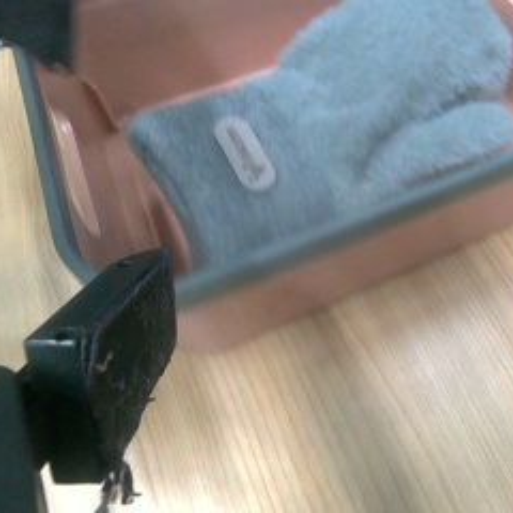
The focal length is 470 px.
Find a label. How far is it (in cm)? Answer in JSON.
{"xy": [251, 165], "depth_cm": 19.6}
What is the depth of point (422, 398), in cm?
21.5
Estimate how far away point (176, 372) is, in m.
0.22
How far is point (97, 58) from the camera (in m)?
0.26
